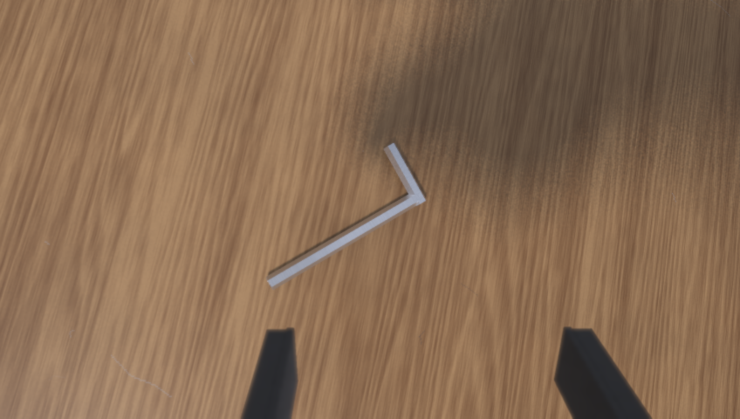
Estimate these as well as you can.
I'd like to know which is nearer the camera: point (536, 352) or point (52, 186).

point (52, 186)

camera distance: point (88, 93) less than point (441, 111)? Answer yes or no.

Yes

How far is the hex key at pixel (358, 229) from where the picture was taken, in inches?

6.7

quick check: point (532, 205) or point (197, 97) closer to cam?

point (197, 97)

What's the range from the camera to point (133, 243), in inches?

6.1

